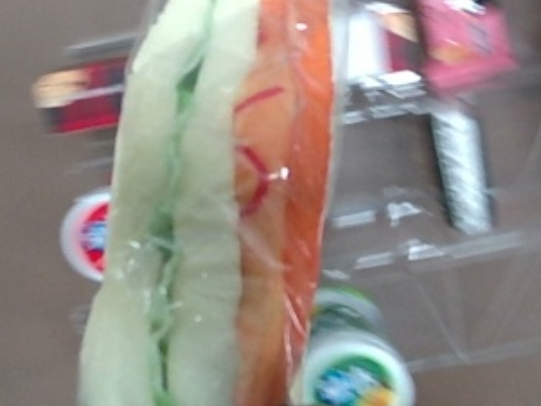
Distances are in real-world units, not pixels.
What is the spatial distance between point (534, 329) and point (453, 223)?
0.220m

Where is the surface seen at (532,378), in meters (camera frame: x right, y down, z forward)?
(0.223, 0.148, 0.609)

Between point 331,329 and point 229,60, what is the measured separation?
250mm

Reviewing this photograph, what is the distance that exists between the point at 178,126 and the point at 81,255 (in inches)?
11.30

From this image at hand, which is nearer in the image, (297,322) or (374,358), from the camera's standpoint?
(297,322)

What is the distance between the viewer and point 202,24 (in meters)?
0.140

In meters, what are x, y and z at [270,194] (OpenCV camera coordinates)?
(0.000, -0.002, 0.132)

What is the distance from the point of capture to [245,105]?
133 mm

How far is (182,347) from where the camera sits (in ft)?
0.392

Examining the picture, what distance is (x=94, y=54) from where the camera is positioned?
1.751 ft

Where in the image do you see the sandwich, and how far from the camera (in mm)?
(209,261), 125 mm

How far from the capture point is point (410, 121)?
54.6 centimetres

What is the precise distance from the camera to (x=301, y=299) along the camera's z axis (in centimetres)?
13.2

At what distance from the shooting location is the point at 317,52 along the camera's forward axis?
0.484ft

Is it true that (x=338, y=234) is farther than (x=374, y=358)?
Yes

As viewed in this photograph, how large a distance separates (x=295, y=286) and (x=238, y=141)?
2.9 cm

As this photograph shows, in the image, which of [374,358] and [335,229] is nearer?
[374,358]

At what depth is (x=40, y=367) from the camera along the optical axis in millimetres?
600
